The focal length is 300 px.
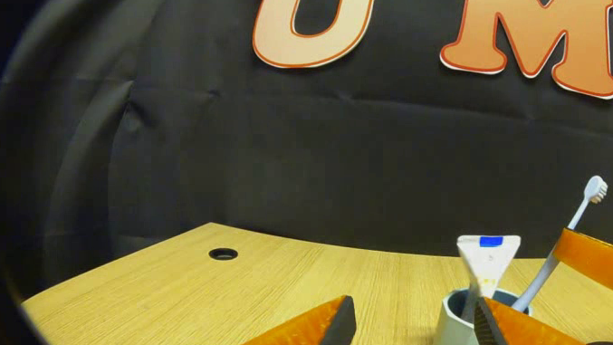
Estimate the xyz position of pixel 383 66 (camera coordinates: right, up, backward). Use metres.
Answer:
(0.151, 0.260, -0.571)

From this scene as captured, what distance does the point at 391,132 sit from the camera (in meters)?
0.580

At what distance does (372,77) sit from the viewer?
1.913 ft

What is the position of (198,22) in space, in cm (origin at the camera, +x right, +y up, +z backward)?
(-37.9, 49.6, -73.8)

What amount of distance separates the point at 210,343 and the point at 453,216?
1.742ft

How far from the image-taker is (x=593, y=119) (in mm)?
388

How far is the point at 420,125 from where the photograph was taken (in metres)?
0.555

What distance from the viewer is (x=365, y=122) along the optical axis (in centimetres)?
60.0

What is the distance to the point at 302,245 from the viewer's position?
66.2cm

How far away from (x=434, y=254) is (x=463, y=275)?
10.0cm

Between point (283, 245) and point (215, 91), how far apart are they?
1.605ft

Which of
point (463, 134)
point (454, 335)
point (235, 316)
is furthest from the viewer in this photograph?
point (463, 134)

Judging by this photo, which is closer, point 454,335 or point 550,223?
point 454,335

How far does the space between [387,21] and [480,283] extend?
61.6 centimetres

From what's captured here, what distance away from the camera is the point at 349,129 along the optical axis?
0.616 metres

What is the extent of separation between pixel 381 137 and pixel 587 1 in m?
0.670

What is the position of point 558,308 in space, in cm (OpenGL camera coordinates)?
(38.5, -26.8, -29.0)

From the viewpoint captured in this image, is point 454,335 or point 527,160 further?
point 527,160

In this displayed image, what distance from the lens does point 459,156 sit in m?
0.530

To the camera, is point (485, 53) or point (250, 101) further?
point (250, 101)

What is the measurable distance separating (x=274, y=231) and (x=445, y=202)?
41.7cm

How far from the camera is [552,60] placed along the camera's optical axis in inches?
15.91

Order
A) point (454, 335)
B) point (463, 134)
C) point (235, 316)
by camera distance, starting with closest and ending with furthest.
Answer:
point (454, 335) → point (235, 316) → point (463, 134)
